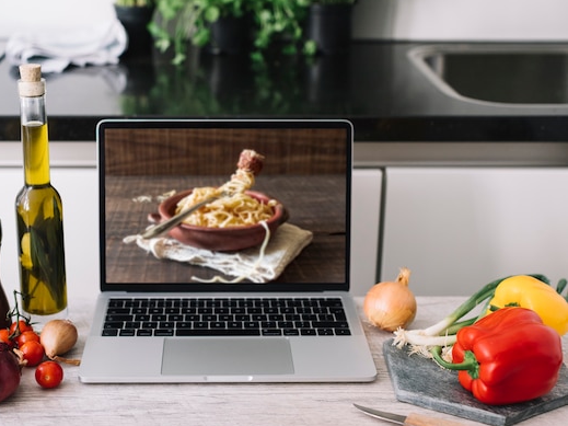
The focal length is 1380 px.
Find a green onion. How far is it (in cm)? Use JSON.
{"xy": [451, 321], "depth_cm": 147.2}
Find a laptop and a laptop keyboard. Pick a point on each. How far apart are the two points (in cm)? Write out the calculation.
Laptop: pixel (210, 294), depth ≈ 160.7 cm
Laptop keyboard: pixel (224, 318), depth ≈ 154.7 cm
Difference across the image ≈ 2.9 cm
Depth difference = 160.7 - 154.7 = 6.0 cm
Total distance = √(difference across the image² + depth difference²) = √(2.9² + 6.0²) = 6.7 cm
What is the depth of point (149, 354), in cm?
146.9
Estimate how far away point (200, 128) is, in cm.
163.8
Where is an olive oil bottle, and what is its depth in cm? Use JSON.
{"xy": [38, 208], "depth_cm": 148.5}
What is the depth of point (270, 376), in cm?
142.2
